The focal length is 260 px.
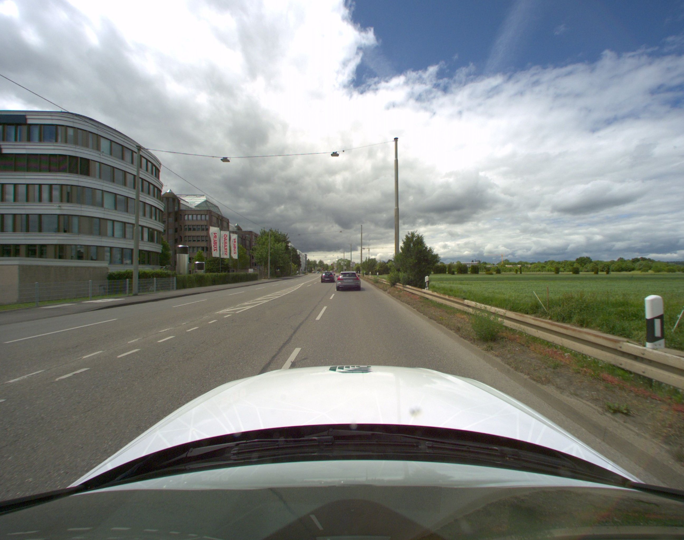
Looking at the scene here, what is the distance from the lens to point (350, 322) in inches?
298

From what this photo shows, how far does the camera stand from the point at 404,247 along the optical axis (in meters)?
14.0

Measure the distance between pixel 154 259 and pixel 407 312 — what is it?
152 feet

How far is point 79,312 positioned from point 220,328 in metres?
9.28

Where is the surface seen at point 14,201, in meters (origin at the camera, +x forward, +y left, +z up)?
(29.54, 38.36, 7.59)

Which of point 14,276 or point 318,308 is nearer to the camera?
point 318,308

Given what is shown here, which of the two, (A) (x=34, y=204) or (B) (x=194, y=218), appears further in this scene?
(B) (x=194, y=218)

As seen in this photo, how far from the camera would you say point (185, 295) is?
18.5m

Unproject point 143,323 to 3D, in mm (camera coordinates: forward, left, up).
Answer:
(8070, 6422, -1726)

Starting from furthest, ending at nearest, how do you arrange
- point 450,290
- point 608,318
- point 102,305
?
point 450,290 → point 102,305 → point 608,318

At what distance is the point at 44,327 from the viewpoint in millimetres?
8040

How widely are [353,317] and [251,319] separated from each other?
3.31 m

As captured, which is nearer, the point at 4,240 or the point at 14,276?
the point at 14,276

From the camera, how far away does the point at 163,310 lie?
36.4 feet

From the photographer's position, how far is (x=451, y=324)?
602 centimetres

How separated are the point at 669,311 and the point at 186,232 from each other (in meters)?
84.6

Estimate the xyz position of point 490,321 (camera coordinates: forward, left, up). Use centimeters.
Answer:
(466, -262, -96)

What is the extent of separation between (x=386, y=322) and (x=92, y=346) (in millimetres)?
6901

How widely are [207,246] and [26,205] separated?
42126 mm

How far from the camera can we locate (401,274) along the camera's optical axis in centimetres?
1470

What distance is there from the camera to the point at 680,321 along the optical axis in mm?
8610

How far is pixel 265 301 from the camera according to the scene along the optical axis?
13.3 meters

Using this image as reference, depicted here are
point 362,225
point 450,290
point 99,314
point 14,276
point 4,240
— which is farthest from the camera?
point 362,225
